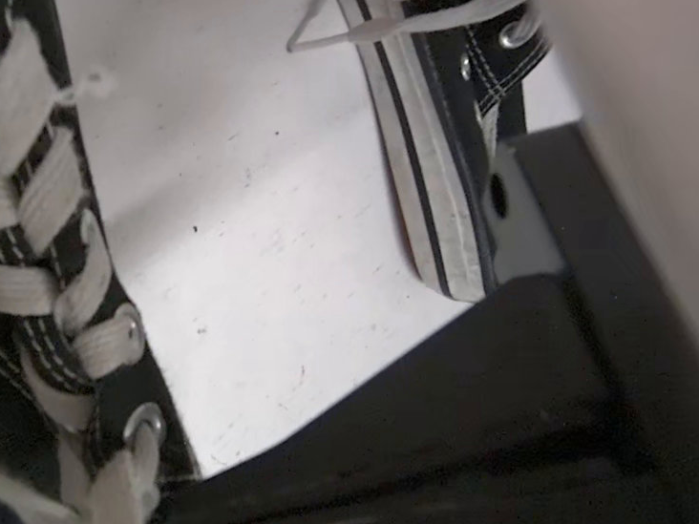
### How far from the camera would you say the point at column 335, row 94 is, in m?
0.240

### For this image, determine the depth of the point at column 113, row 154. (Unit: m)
0.160

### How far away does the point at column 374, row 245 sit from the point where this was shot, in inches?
10.7

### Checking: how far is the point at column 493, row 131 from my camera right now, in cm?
27.5

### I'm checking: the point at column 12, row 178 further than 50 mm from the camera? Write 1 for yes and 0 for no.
1

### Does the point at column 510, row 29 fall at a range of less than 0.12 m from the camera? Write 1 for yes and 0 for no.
0

